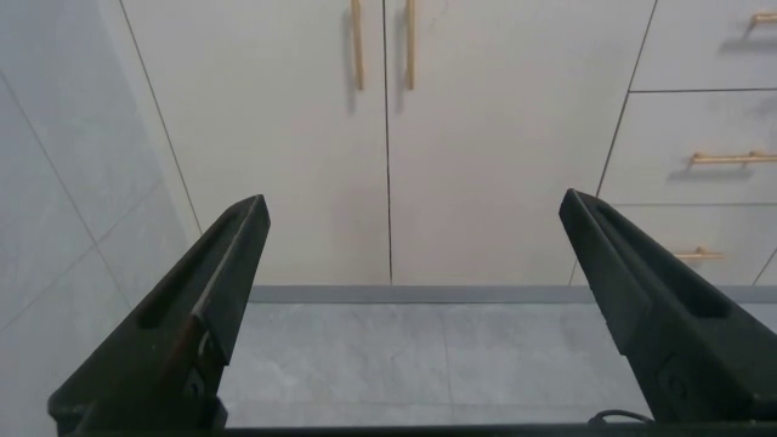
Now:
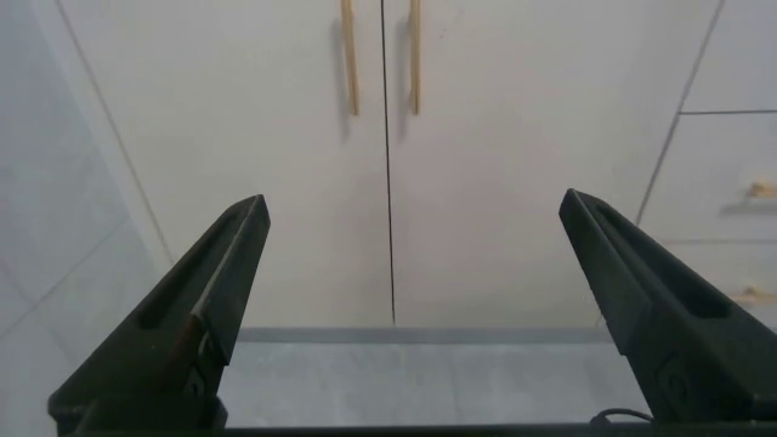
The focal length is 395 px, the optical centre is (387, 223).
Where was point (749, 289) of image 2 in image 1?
[698, 249]
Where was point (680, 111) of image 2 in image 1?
[629, 89]
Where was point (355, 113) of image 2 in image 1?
[360, 88]
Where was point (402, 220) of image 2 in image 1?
[399, 183]
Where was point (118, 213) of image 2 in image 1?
[155, 175]
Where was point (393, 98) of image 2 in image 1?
[392, 76]
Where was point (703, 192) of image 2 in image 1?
[653, 160]
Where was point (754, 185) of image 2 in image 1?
[695, 154]
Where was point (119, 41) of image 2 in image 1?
[167, 26]
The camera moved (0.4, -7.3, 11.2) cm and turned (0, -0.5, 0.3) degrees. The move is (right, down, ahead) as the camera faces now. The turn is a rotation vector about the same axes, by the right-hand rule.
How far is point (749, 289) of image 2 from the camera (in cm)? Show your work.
Match in image 1: (698, 249)
Lens distortion: small
With the camera's turn undone = (698, 249) rotated by (0, 0.5, -0.3) degrees = (704, 248)
Shift in x = 704 - 749 = -45 px
Pixels from centre = 704 - 387 = 317 px
Depth = (focal length * move right - pixels from centre * move ahead) / shift = (395 * 0.4 - 317 * 11.2) / (-45) = (158 - 3550.4) / (-45) = -3392.4 / (-45) = 75.4 cm
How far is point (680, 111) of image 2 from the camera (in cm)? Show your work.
Match in image 1: (629, 89)
Lens distortion: small
With the camera's turn undone = (629, 89) rotated by (0, 0.5, -0.3) degrees = (633, 87)
Shift in x = 633 - 680 = -47 px
Pixels from centre = 633 - 387 = 246 px
Depth = (focal length * move right - pixels from centre * move ahead) / shift = (395 * 0.4 - 246 * 11.2) / (-47) = (158 - 2755.2) / (-47) = -2597.2 / (-47) = 55.3 cm
